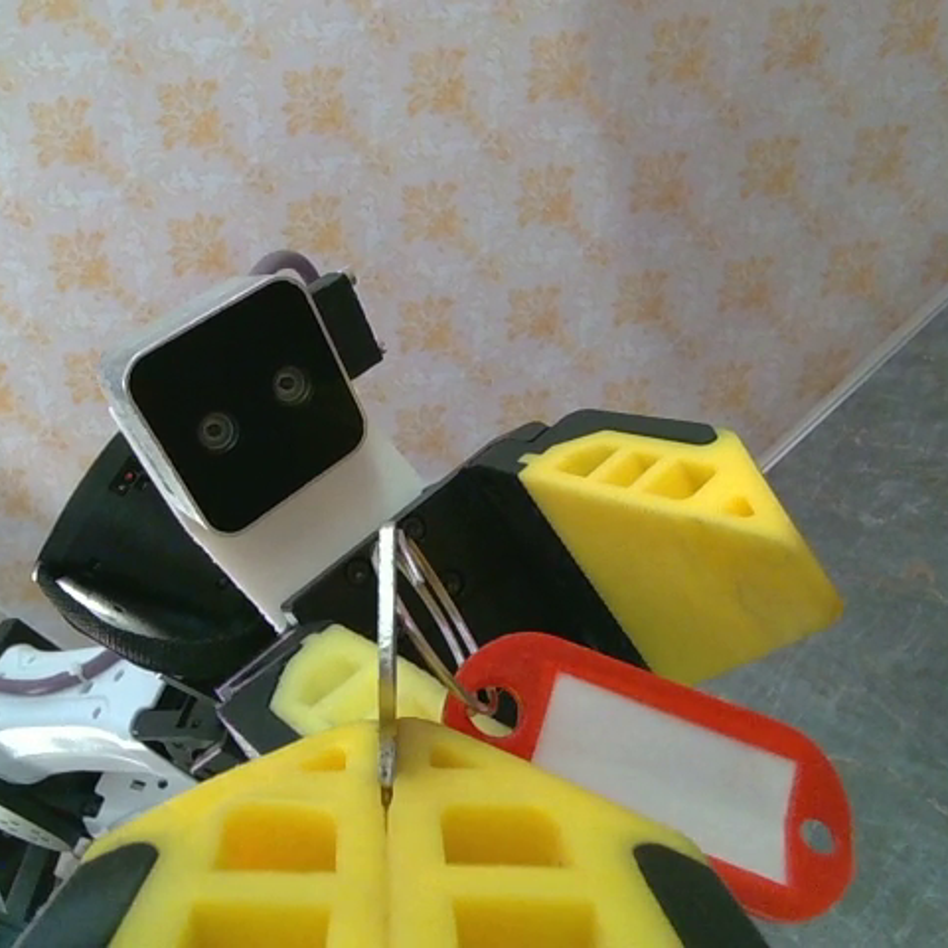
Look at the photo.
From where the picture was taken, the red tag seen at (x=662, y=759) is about 0.09 metres away.
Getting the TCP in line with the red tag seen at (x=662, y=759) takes 0.03 metres right and 0.00 metres down.
